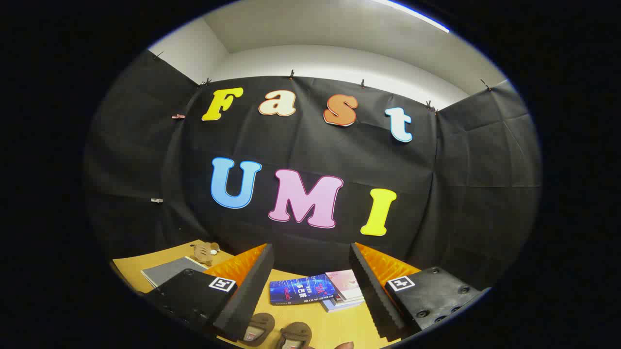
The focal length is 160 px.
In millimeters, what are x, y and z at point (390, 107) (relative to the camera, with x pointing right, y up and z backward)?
(503, 556, -862)

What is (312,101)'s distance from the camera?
2.893 ft

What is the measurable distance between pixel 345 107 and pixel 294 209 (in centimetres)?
74.6

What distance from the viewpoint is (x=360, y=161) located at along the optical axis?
83.9cm

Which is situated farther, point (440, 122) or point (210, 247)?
point (440, 122)

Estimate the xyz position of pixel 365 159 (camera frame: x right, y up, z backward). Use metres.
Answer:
(0.280, 0.132, -0.840)

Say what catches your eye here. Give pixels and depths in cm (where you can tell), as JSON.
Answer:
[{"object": "grey notebook", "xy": [170, 271]}, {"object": "blue book", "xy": [302, 289], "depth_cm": 49.7}, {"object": "wooden table", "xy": [339, 325]}, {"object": "small brown plush toy", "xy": [205, 252], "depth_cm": 62.4}]

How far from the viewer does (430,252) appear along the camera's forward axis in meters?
0.70

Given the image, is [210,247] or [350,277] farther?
[210,247]

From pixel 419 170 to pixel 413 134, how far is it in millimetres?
267

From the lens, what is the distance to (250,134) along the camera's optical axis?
0.87 m

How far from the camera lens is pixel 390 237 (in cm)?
81.3

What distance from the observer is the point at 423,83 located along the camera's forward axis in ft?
3.00

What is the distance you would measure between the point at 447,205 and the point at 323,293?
88.2 centimetres

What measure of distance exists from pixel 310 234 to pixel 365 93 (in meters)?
1.07

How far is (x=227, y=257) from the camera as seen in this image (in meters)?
0.71

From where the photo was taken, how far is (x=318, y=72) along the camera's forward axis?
944 mm

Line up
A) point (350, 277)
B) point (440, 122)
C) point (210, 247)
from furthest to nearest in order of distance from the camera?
1. point (440, 122)
2. point (210, 247)
3. point (350, 277)
